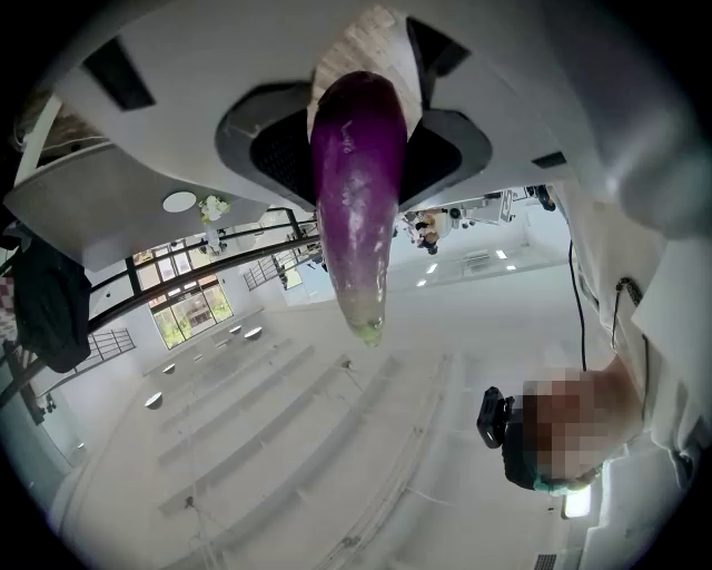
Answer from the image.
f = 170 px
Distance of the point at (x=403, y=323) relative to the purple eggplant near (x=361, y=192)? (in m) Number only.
3.21
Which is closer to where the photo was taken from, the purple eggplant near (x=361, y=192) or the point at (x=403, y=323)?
purple eggplant near (x=361, y=192)
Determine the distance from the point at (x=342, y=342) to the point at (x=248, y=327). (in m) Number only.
4.81
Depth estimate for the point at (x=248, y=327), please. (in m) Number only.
6.50
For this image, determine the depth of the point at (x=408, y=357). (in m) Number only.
3.17
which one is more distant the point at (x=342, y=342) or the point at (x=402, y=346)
point at (x=342, y=342)
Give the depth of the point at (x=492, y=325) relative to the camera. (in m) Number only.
2.14
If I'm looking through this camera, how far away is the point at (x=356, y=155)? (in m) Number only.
0.07
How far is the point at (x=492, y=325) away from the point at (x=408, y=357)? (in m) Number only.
1.67
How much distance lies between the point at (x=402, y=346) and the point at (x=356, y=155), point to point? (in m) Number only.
3.53
